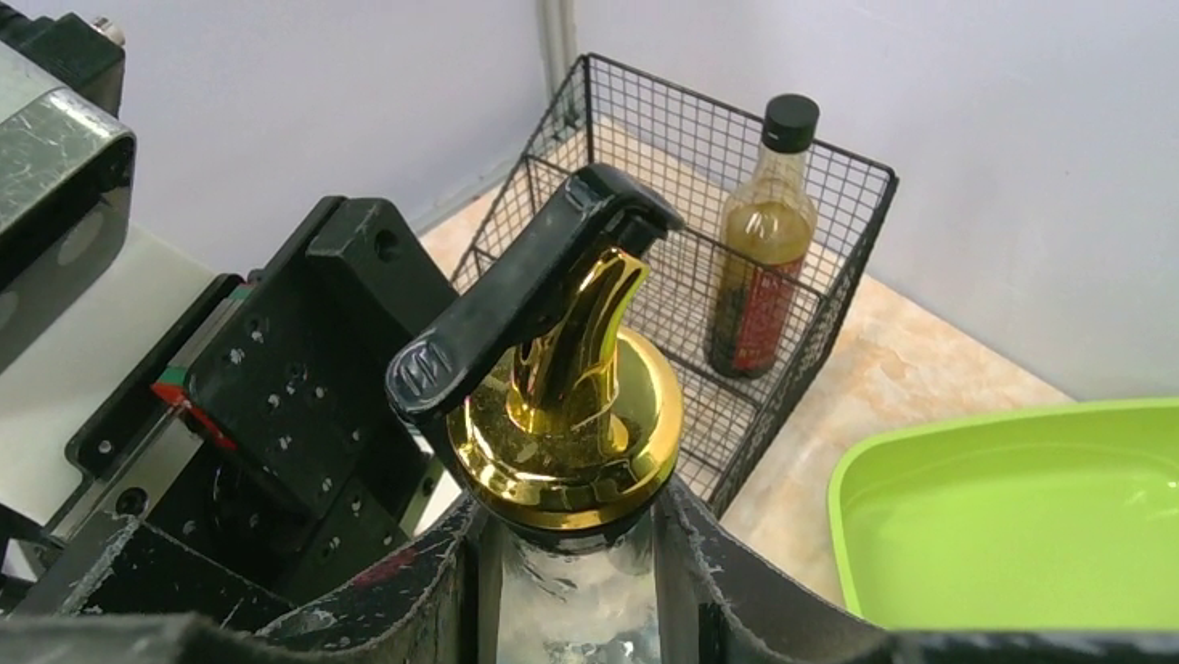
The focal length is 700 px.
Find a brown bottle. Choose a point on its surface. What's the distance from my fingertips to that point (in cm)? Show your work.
Where the fingertips would meet: at (582, 486), depth ≈ 14.9 cm
Brown bottle: at (768, 217), depth ≈ 45.9 cm
Forward = object depth - fingertip depth = 45.9 - 14.9 = 31.0 cm
Right of the fingertips ≈ 11.4 cm
Down from the fingertips ≈ -13.5 cm
Distance = sqrt(forward^2 + right^2 + down^2) = sqrt(31.0^2 + 11.4^2 + (-13.5)^2) = 35.7 cm
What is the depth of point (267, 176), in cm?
67.2
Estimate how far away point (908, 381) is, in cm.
63.7
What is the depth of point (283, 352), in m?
0.149
